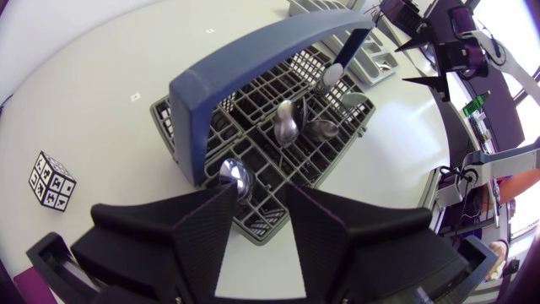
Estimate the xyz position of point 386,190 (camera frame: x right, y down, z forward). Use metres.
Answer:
(0.244, 0.103, 0.307)

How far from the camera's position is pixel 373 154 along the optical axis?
33.6cm

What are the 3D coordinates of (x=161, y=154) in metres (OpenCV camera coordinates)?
(-0.144, 0.023, 0.248)

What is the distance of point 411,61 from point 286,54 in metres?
1.031

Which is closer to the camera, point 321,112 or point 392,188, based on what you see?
point 321,112

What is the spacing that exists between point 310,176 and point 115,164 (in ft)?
0.879

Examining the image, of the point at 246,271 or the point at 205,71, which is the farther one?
the point at 246,271

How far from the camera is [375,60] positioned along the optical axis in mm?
484

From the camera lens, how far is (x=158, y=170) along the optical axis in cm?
23.7

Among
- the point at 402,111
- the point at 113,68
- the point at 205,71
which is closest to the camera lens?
the point at 205,71

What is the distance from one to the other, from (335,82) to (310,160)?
0.270ft

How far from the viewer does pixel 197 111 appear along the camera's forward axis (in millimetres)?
61

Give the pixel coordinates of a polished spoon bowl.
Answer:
(234, 172)

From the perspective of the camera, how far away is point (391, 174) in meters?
0.327

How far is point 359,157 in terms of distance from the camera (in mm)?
324

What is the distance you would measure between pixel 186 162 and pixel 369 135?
0.368 m

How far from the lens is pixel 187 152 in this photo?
86 mm

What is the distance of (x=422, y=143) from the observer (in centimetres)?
40.5
